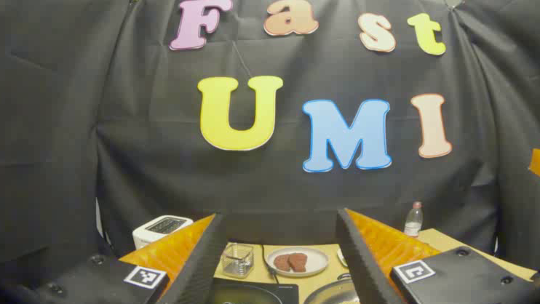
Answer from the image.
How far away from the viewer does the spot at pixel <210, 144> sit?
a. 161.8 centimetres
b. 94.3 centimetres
b
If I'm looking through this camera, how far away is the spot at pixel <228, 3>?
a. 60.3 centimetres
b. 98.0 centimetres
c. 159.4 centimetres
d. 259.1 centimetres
b
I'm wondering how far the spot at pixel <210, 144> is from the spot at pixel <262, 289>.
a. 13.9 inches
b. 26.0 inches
b
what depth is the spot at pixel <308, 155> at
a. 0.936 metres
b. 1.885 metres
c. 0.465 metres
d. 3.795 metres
a
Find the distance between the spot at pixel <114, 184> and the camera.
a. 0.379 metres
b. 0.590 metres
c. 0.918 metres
c
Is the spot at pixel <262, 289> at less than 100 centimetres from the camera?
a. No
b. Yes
b
